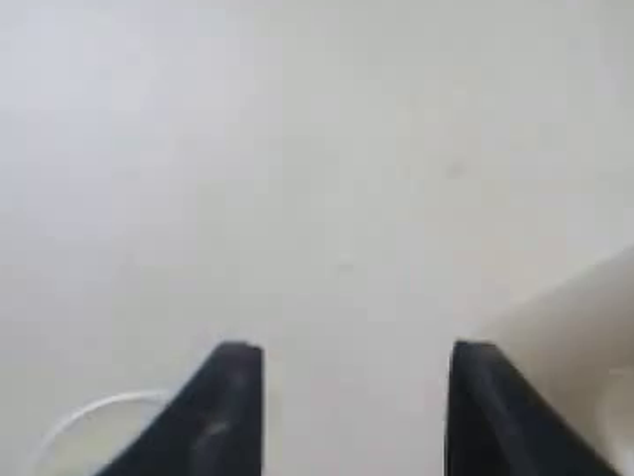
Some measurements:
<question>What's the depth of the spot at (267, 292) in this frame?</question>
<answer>I'd estimate 35.7 cm.</answer>
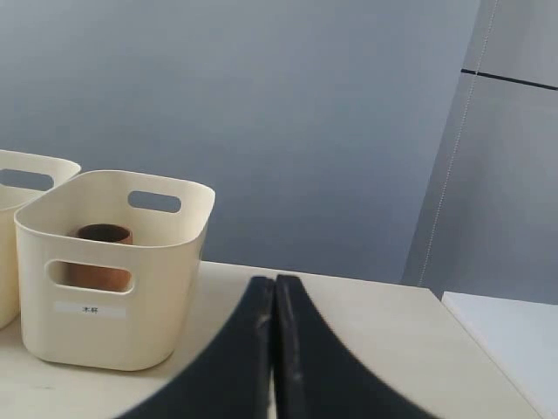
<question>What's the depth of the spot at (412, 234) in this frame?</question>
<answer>I'd estimate 105.4 cm.</answer>
